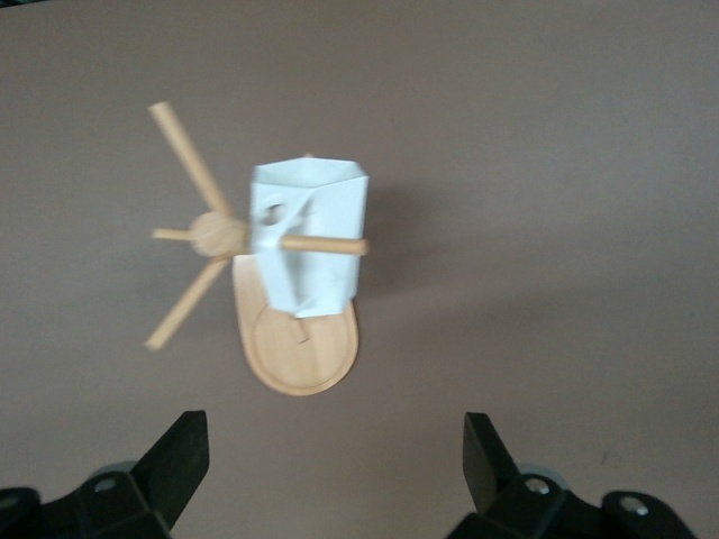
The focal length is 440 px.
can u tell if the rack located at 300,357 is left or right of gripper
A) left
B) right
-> A)
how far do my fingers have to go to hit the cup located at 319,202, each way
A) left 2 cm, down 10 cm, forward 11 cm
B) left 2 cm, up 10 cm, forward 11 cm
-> B)
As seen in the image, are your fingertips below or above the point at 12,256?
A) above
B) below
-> B)
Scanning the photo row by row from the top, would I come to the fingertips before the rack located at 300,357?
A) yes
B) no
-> B)
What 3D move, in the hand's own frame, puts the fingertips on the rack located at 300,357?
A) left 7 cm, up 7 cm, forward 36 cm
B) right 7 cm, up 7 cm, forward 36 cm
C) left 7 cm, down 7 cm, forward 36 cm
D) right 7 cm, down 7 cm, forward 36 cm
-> C)
